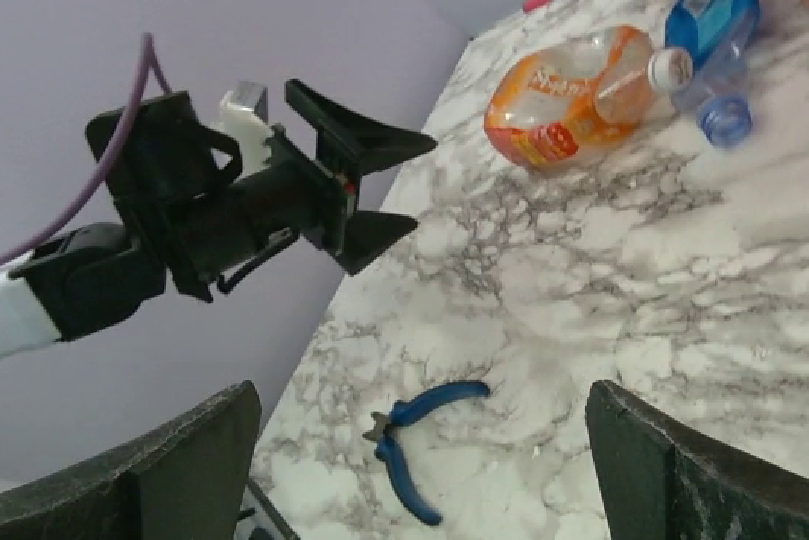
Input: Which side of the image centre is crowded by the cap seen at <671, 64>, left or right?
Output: right
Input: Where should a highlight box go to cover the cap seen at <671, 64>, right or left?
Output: right
